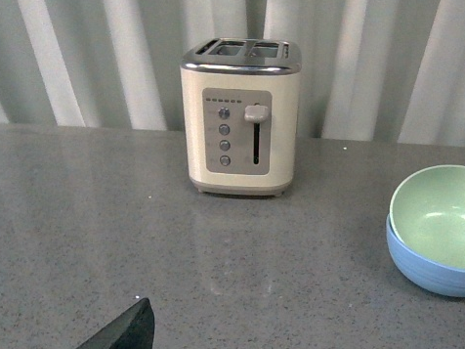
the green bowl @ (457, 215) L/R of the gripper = Right
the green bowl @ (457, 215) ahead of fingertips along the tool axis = 0.315 m
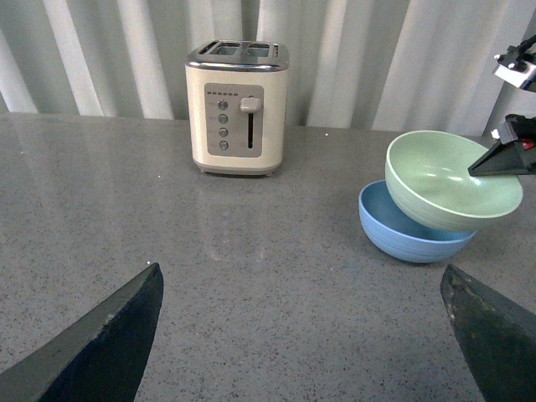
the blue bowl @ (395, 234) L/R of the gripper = Right
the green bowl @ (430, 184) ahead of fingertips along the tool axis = 0.308 m
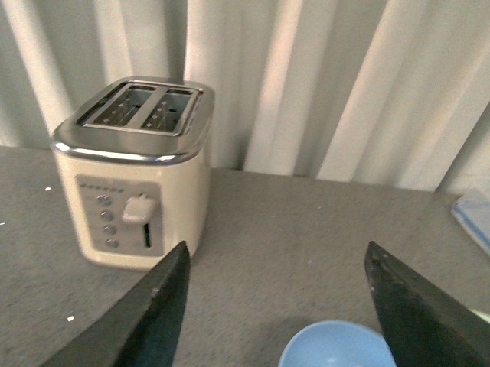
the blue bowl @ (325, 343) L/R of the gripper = Right
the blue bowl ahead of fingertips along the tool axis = 0.104 m
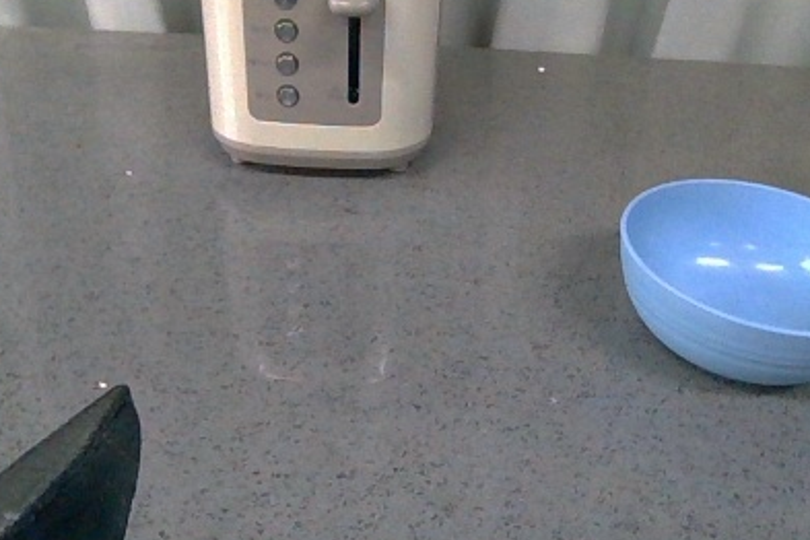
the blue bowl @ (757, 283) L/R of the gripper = Right
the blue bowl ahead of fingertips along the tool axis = 0.294 m
